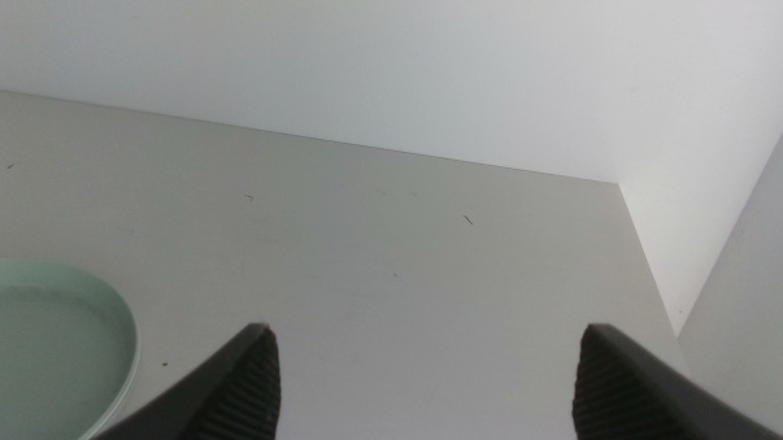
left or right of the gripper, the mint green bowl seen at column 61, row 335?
Left.

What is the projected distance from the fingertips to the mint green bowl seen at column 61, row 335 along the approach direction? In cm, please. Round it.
24 centimetres.

